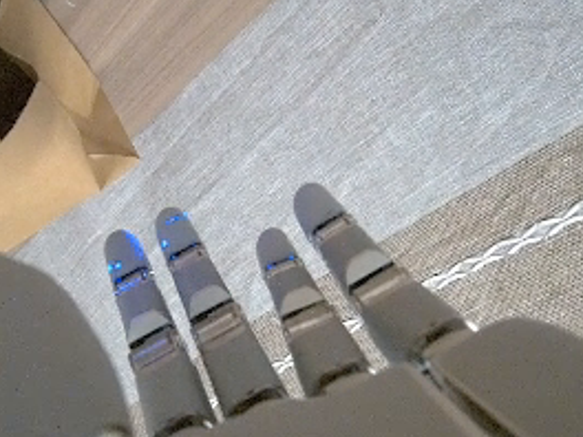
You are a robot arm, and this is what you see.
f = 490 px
Input: How far back from the lens is the point at (157, 318)? Answer in a sentence.
Output: In this image, the depth of the point at (157, 318) is roughly 125mm.
Input: Compute the depth of the point at (555, 36) in camera coordinates. Answer in a sentence.
Output: Looking through the camera, the point at (555, 36) is about 404mm away.
Input: Estimate the camera's range to the point at (557, 25). Answer in a sentence.
Output: In camera coordinates, the point at (557, 25) has a depth of 402mm.
Input: The point at (193, 151) vs the point at (418, 107): how much deeper into the scene is the first? Answer in a sentence.
Output: Subtracting the depth of the point at (418, 107) from that of the point at (193, 151) gives 70mm.
Input: is the point at (433, 82) closer than 300mm to the camera
(Y/N)
Output: N.
